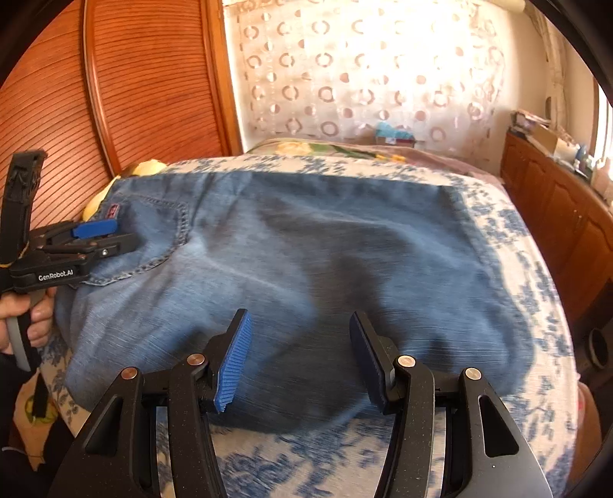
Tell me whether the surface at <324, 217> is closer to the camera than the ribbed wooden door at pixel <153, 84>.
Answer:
yes
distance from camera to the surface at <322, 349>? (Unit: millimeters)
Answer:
approximately 119 millimeters
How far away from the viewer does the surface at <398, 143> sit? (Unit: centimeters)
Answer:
approximately 152.1 centimeters
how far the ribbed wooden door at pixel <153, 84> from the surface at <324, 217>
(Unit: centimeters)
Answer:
approximately 103.1 centimeters
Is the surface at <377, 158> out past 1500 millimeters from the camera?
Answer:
no
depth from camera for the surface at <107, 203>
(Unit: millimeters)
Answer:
approximately 235 millimeters
